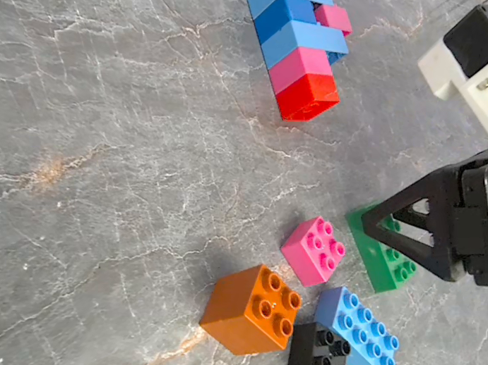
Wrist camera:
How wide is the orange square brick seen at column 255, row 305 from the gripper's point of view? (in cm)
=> 4.7
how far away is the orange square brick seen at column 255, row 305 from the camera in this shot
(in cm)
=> 24.8
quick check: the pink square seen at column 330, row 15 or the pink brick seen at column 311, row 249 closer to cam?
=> pink brick
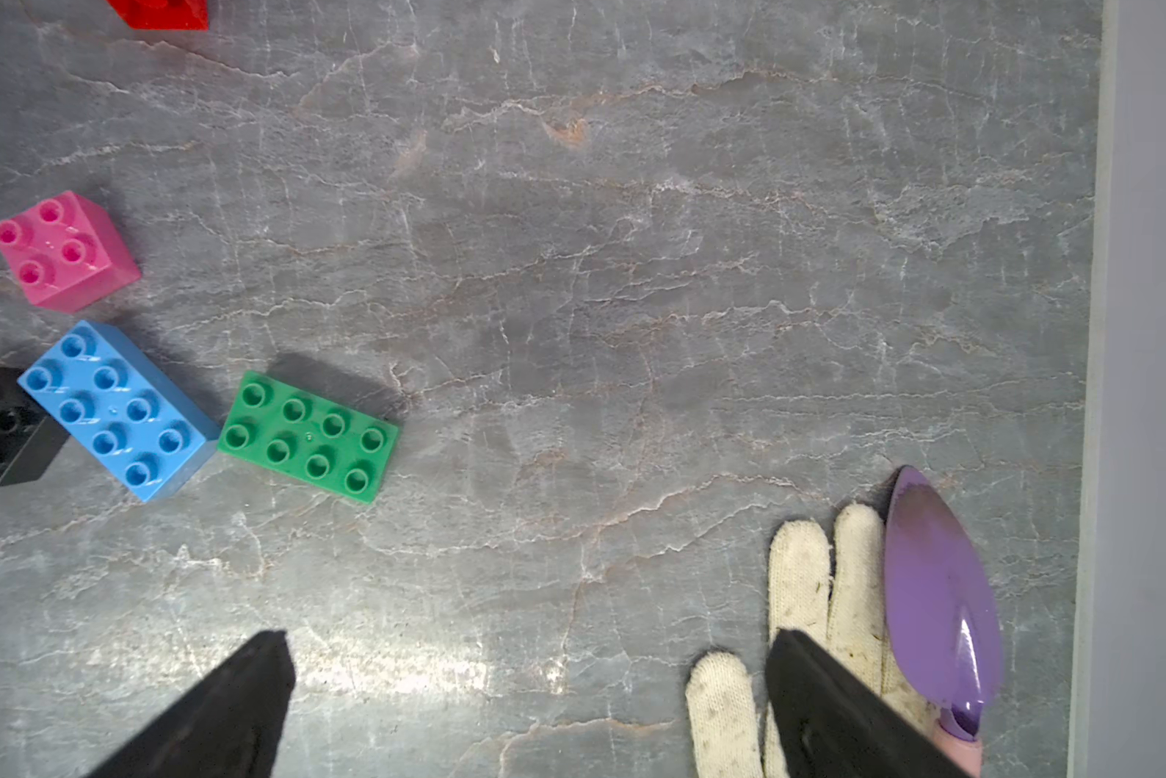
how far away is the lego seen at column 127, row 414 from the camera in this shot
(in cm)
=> 18.9
